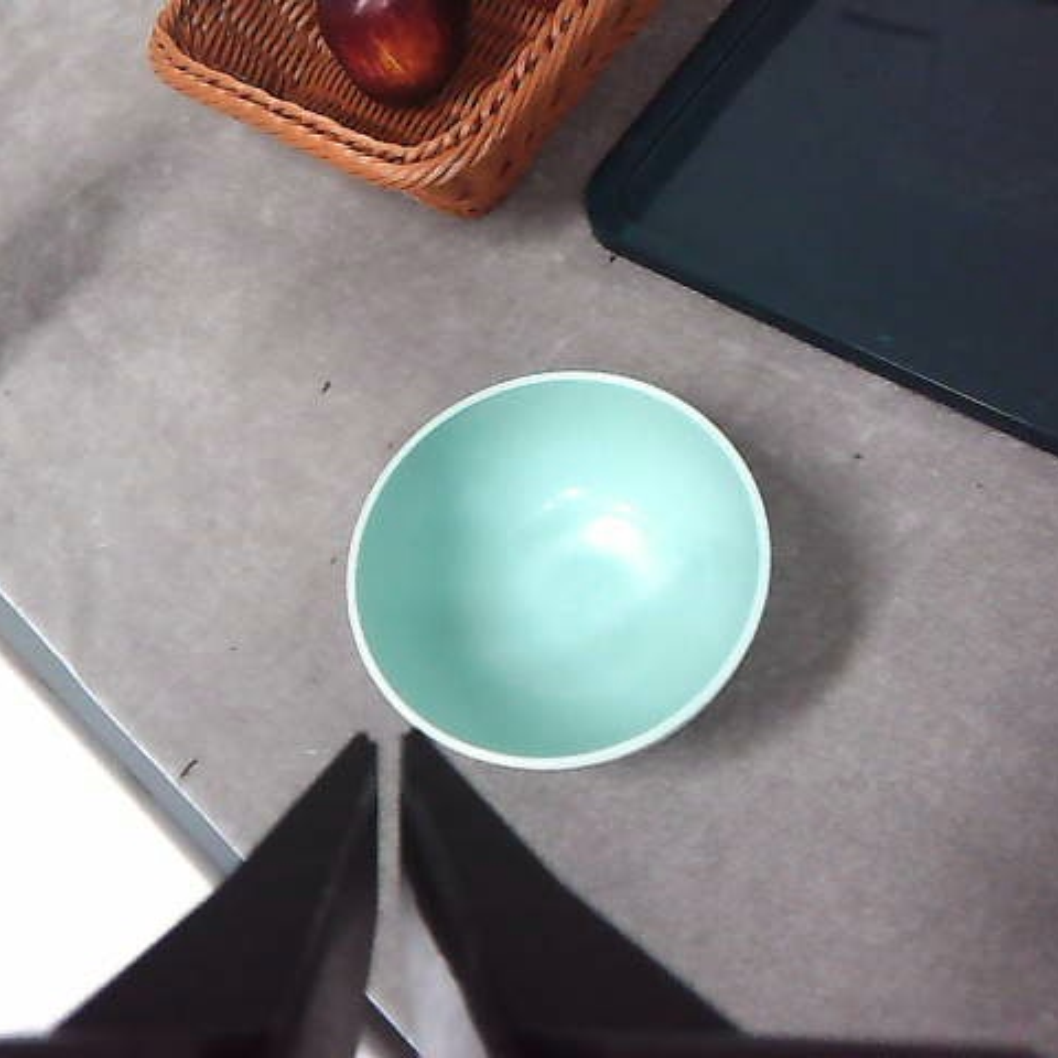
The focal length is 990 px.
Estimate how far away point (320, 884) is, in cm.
8.5
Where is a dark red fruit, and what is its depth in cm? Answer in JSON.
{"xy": [389, 40], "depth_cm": 39.7}
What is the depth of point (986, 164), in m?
0.332
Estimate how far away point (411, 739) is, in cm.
11.9
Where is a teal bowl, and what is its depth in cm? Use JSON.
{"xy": [558, 569], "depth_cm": 33.6}
